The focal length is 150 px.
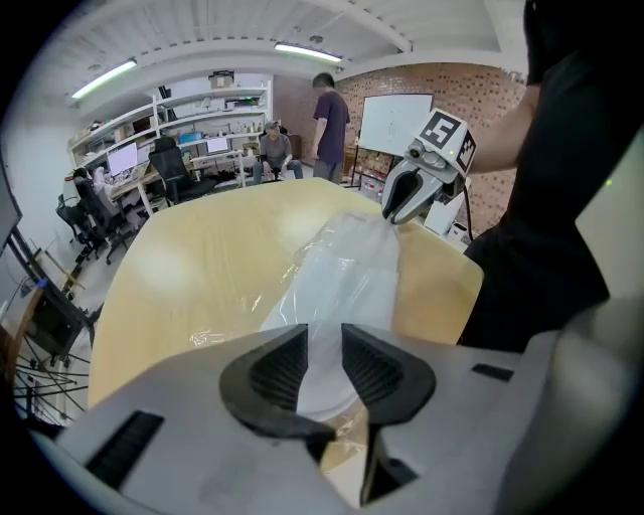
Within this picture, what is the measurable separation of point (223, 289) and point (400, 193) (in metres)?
0.32

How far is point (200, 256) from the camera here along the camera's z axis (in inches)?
7.78

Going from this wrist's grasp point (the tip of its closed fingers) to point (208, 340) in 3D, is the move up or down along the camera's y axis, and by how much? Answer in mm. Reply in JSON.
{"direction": "down", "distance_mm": 32}

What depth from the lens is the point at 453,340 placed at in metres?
0.12

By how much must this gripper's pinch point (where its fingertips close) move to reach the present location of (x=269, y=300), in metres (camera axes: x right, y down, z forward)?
(-0.067, -0.001, 0.047)

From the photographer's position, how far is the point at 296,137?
15.020 ft

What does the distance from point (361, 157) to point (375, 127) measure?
0.60m

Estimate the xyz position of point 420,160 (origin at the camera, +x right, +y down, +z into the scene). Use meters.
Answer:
(0.156, -0.149, 0.199)

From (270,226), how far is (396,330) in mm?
254

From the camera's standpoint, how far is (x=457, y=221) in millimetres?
1770

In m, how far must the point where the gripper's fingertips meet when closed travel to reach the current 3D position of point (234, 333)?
0.10

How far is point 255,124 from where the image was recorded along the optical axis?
2315 millimetres

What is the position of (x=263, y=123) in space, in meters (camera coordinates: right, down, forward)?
(-1.204, -2.588, 2.380)

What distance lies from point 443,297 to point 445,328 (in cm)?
4.8

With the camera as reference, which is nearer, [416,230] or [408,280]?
[408,280]

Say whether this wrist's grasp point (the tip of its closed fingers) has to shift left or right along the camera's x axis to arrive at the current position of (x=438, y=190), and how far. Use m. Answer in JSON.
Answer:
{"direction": "right", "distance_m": 0.168}

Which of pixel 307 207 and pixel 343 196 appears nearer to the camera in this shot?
pixel 307 207

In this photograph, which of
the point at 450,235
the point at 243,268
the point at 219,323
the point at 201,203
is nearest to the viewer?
the point at 219,323

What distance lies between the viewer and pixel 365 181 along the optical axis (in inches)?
104.04

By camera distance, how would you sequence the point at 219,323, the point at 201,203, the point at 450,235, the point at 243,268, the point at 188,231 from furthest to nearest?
the point at 450,235 → the point at 201,203 → the point at 188,231 → the point at 243,268 → the point at 219,323

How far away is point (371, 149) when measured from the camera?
2147mm

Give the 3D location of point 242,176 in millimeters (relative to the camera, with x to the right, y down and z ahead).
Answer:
(-1421, -1328, 2314)

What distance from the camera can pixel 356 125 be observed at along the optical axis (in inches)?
104.46

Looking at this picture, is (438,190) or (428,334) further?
(438,190)

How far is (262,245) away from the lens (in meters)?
0.23

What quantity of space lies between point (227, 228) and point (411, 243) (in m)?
0.34

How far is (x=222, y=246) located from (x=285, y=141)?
2578mm
